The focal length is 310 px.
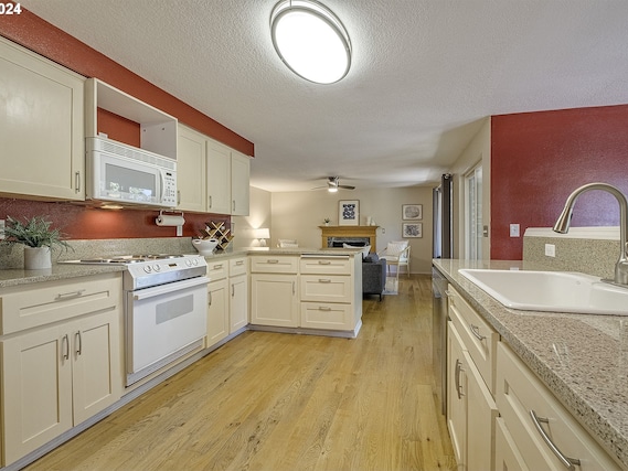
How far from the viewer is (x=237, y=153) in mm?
3615

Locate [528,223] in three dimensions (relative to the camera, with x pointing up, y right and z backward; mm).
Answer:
(114, 1995, -2819)

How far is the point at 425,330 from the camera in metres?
3.40

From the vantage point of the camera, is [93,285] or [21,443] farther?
[93,285]

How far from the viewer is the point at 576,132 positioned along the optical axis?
107 inches

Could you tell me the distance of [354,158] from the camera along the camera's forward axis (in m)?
4.65

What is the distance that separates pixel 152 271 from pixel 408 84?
7.43 feet

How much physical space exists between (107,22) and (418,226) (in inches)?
280

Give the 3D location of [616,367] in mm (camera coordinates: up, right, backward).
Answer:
(-216, 495, -491)

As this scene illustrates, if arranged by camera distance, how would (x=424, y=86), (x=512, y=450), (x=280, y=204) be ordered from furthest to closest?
(x=280, y=204)
(x=424, y=86)
(x=512, y=450)

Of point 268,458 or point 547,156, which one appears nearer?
point 268,458

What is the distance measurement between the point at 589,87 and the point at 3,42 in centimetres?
371

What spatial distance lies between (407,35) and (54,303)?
2.33 metres

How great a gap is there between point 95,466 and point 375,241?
6999 mm

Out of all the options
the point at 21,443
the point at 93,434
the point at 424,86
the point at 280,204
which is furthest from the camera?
the point at 280,204

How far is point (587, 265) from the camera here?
1398 millimetres

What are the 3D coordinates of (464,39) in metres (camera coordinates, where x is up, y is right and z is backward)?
(1.14, 0.88, -1.78)

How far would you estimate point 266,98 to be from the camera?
260 centimetres

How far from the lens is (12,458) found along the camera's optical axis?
1389 millimetres

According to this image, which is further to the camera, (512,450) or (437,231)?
(437,231)

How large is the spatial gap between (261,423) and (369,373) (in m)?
0.95

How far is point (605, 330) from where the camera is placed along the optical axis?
0.67m

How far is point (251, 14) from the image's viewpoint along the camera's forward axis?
1.61 m
